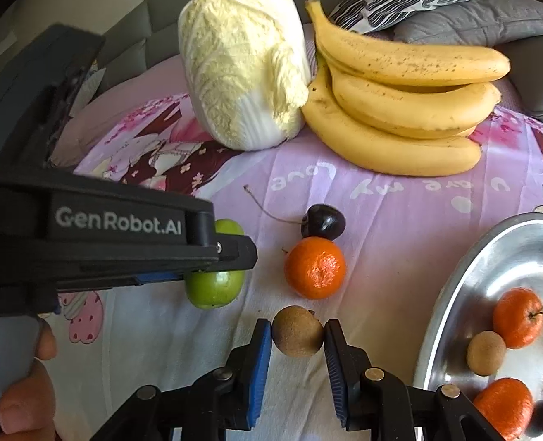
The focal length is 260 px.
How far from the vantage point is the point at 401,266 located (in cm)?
14.7

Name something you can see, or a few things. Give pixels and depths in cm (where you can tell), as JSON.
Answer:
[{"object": "dark cherry", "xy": [323, 221], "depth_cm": 16.1}, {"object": "small brown fruit", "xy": [297, 330], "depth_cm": 10.6}, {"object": "steel plate", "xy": [538, 249]}, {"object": "tangerine", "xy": [314, 267], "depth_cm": 14.0}, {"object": "napa cabbage", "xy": [245, 66], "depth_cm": 16.2}]

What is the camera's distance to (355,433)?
0.312 feet

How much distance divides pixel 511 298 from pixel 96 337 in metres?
0.326

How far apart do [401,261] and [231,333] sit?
12.2 cm

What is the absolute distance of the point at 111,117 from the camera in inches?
28.47

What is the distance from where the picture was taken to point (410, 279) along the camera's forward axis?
0.459 ft

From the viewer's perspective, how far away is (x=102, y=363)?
0.162m

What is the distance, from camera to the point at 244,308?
0.529 ft

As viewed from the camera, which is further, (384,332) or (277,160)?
(277,160)

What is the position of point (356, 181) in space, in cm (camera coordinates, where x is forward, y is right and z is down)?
(20.1, 6.9, -3.4)

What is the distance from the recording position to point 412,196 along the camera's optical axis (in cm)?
17.7

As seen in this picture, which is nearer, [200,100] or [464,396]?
[464,396]

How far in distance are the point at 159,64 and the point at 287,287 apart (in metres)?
1.304

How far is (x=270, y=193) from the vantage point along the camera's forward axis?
21.3 centimetres

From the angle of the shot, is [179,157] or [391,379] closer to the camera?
[391,379]

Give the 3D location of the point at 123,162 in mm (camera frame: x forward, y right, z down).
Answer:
(336, -226, -97)

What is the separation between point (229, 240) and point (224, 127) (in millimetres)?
144
